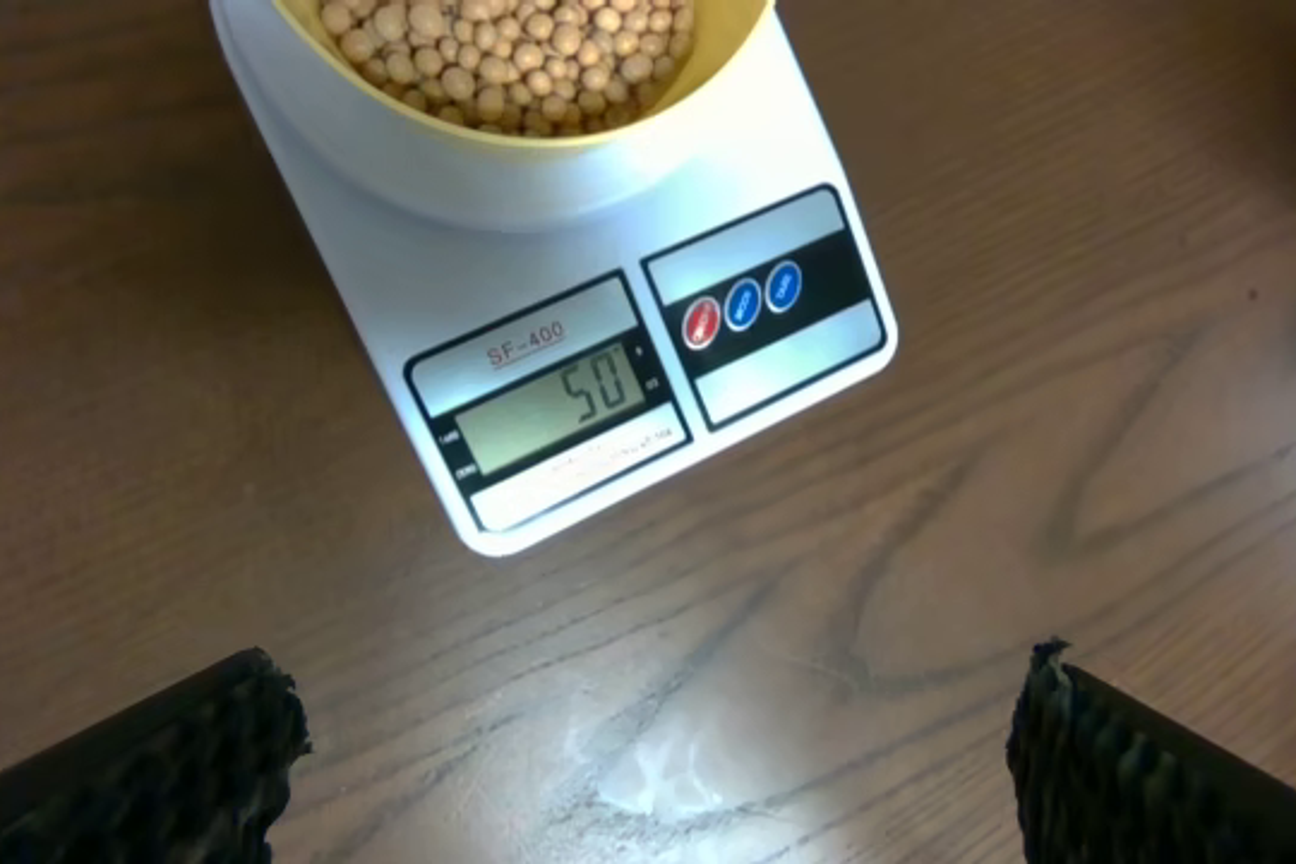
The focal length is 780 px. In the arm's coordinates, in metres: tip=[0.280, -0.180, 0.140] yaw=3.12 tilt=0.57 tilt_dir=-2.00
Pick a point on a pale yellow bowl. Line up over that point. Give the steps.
Pale yellow bowl: at (517, 87)
Where the gripper would land: (537, 571)
Error right in the picture ≈ -0.013 m
Error up in the picture ≈ 0.122 m
Picture right, in the arm's axes = (cos(yaw), sin(yaw)) = (cos(3.12), sin(3.12)) = (-1.000, 0.022)
Picture up, in the arm's axes = (-sin(yaw), cos(yaw)) = (-0.022, -1.000)
Move = error right * picture right + error up * picture up = -0.013 * (-1.000, 0.022) + 0.122 * (-0.022, -1.000) = (0.010, -0.122) m
Target = tip + move = (0.280, -0.180) + (0.010, -0.122) = (0.290, -0.302) m
Length of the move = sqrt(0.010^2 + (-0.122)^2) = 0.122 m
Already lined up (within 0.02 m)? 0.122 >= 0.02, so no
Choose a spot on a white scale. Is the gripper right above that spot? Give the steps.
White scale: at (606, 361)
Where the gripper would land: (537, 571)
Error right in the picture ≈ 0.017 m
Error up in the picture ≈ 0.062 m
Picture right, in the arm's axes = (cos(yaw), sin(yaw)) = (cos(3.12), sin(3.12)) = (-1.000, 0.022)
Picture up, in the arm's axes = (-sin(yaw), cos(yaw)) = (-0.022, -1.000)
Move = error right * picture right + error up * picture up = 0.017 * (-1.000, 0.022) + 0.062 * (-0.022, -1.000) = (-0.018, -0.062) m
Target = tip + move = (0.280, -0.180) + (-0.018, -0.062) = (0.262, -0.242) m
Length of the move = sqrt((-0.018)^2 + (-0.062)^2) = 0.065 m
Lined up (within 0.02 m)? 0.065 >= 0.02, so no
